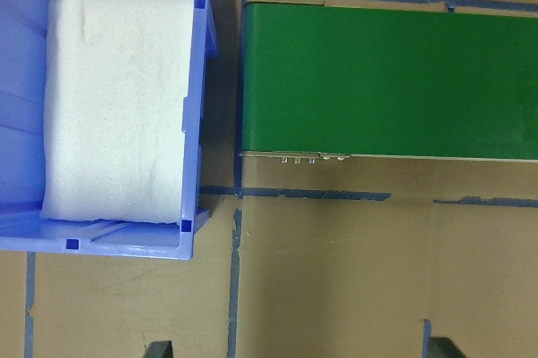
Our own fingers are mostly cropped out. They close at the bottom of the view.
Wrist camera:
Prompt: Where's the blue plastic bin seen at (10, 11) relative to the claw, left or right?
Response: left

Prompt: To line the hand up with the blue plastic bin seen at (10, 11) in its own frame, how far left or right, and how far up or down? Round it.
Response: 0.25 m to the left / 0.21 m up

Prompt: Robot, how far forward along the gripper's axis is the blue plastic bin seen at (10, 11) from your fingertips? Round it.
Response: 0.25 m

